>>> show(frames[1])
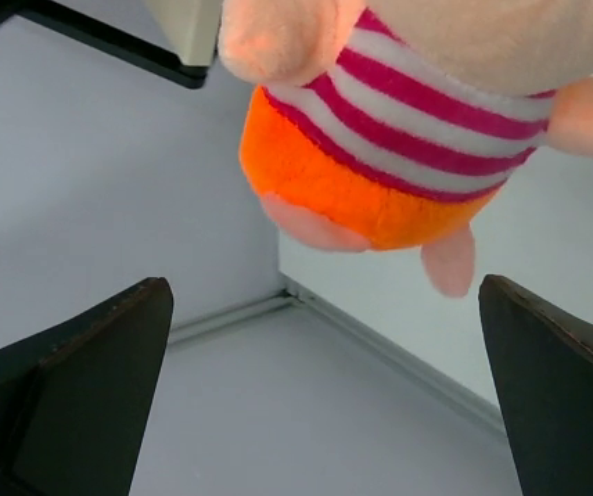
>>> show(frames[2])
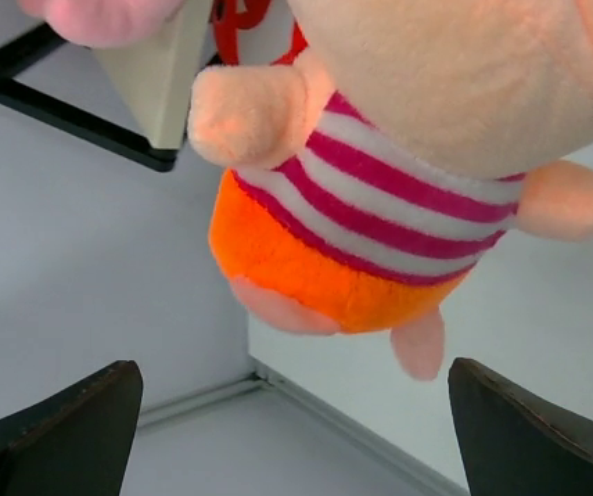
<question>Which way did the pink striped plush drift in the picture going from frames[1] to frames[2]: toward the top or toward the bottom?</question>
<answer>toward the bottom</answer>
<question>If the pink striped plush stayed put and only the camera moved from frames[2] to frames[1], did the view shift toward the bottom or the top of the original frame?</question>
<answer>the bottom</answer>
